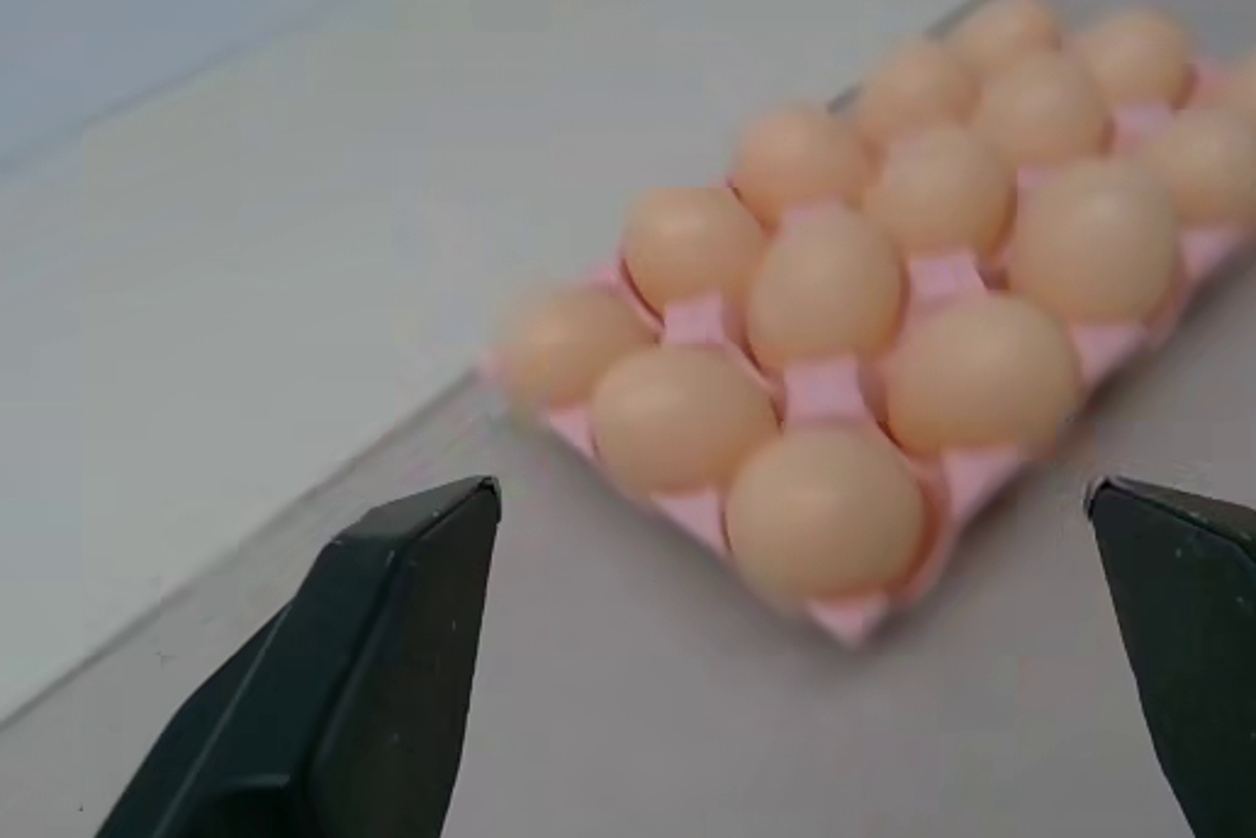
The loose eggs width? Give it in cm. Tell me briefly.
Something like 4.2 cm.
